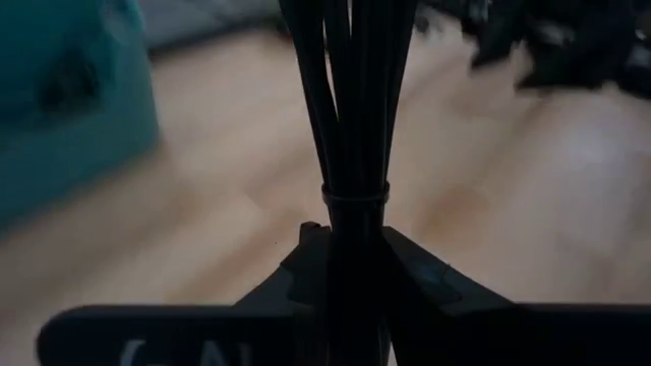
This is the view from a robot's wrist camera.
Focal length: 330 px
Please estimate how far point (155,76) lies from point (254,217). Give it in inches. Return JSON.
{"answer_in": 9.2}
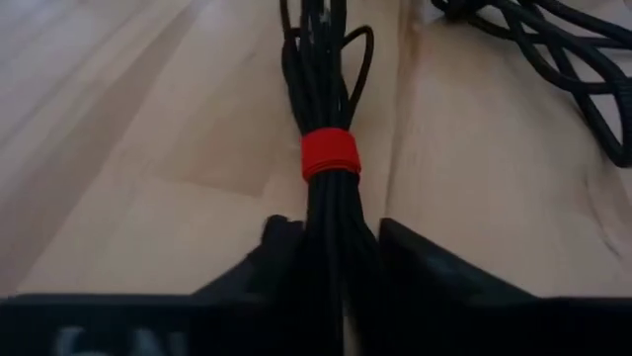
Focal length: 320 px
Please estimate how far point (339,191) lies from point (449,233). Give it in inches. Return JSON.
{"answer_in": 1.7}
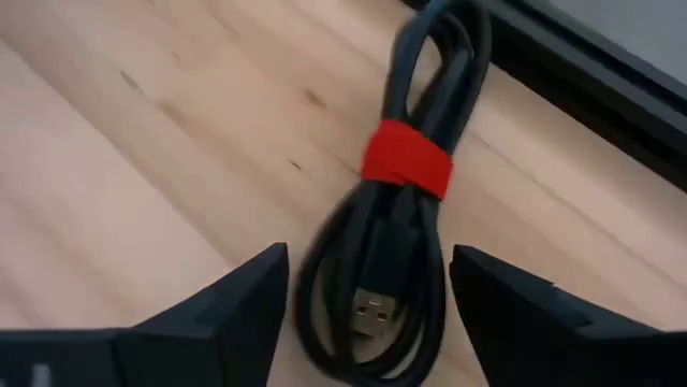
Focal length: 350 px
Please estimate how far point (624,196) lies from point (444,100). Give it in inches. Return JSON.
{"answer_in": 3.0}
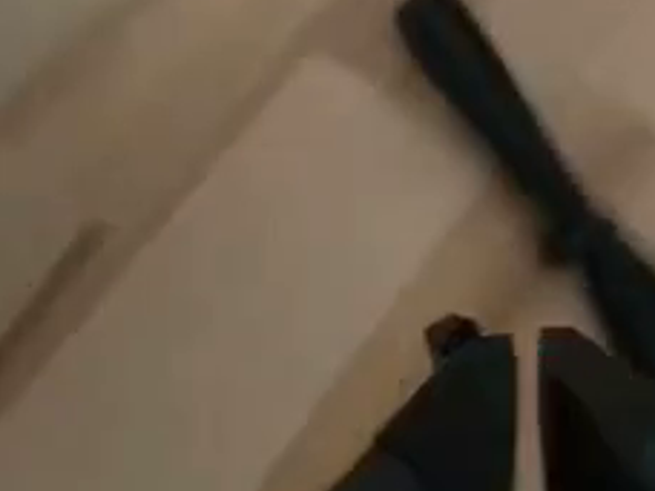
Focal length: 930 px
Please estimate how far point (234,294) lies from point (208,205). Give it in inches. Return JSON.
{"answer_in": 0.7}
